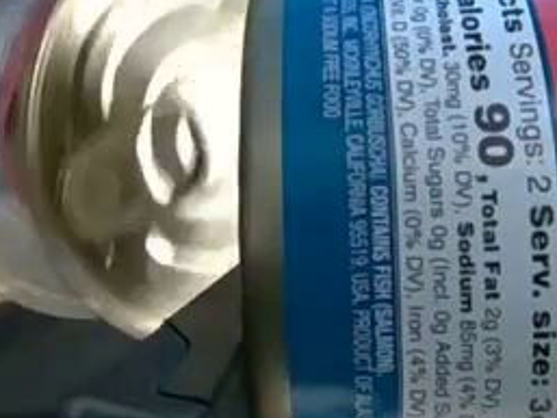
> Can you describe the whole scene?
The right side is filled by a close view of a can's blue and white label, with its text running sideways. On the left is a shiny metal can lid with a ring-shaped pull tab, catching bright light. The area below the lid is dark.
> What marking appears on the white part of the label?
It has dark printed nutrition facts, turned sideways, including a large bold 90 for calories.
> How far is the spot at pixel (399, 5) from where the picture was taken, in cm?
7.1
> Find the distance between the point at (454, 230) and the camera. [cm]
6.3
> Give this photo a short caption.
Close-up of a salmon can label
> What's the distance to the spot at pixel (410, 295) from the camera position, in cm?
6.3
